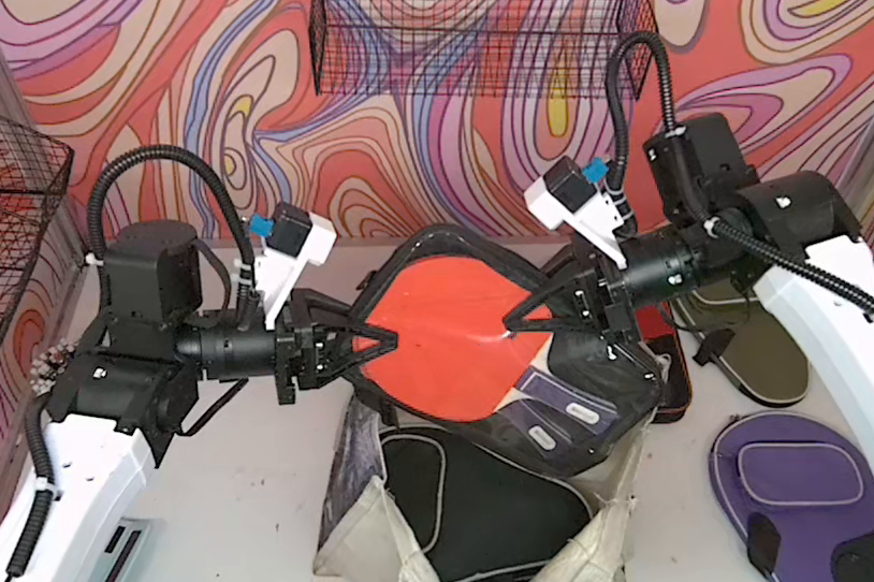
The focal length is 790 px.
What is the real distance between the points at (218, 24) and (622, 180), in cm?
62.3
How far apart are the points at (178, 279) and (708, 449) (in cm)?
70.2
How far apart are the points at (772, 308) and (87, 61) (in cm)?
87.5
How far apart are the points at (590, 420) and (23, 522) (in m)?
0.462
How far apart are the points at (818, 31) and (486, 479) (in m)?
0.710
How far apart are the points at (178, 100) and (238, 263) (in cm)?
57.7
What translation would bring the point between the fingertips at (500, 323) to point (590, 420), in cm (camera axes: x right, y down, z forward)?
8.5, 8.8, 4.1
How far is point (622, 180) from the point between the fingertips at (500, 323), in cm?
15.6
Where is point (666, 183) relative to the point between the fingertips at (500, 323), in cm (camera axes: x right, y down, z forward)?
12.5, -11.1, -5.1
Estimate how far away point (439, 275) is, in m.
0.634
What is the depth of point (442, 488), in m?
0.871
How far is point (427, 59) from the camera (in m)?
1.034
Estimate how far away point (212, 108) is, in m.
1.084
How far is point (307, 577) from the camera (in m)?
0.891
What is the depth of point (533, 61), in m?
1.037
